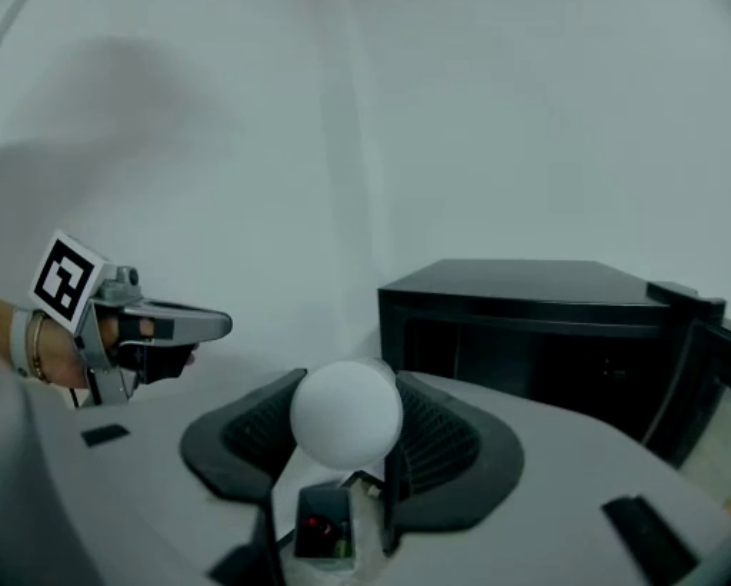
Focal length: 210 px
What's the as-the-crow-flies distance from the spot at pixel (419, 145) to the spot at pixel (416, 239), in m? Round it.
0.27 meters
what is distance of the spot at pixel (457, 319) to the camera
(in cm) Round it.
24 centimeters
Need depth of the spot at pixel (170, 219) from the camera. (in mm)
312 millimeters
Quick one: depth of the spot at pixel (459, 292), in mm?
233 millimeters
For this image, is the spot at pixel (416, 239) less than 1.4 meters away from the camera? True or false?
true
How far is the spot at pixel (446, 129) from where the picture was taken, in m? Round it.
0.45 meters
